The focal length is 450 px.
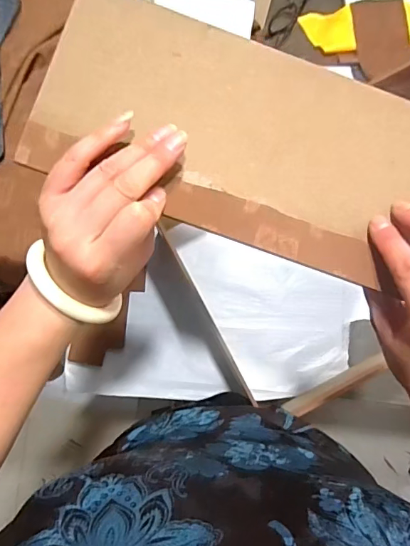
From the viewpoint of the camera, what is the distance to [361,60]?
78.4 centimetres

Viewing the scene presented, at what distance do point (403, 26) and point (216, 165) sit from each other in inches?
26.04

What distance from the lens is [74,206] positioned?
0.921 feet

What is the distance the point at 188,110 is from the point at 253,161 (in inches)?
2.16

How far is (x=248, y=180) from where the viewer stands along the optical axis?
309 millimetres

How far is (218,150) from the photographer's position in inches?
12.30

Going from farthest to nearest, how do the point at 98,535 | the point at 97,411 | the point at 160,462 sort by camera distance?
the point at 97,411 > the point at 160,462 > the point at 98,535

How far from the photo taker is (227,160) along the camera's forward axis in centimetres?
31.1

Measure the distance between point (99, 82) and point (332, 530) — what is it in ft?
0.998

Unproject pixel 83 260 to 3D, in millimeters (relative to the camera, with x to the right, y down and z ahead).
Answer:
(-72, -6, 269)

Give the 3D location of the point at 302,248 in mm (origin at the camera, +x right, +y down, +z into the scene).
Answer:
(65, -15, 302)

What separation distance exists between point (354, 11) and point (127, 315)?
24.39 inches

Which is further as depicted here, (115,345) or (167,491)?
(115,345)

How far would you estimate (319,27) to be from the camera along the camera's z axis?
0.791 meters

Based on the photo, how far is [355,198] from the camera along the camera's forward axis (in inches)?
12.26

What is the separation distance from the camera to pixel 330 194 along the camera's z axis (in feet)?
1.019

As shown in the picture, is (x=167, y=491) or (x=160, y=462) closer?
(x=167, y=491)

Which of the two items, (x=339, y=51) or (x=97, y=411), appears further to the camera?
(x=97, y=411)

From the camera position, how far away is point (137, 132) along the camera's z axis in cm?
30.9

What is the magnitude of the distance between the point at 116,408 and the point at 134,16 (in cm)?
124.2

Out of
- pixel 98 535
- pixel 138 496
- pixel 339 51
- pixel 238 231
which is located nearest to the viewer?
pixel 98 535

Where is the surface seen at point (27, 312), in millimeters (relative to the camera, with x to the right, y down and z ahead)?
(-127, 29, 322)

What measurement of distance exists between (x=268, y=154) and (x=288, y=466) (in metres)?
0.211
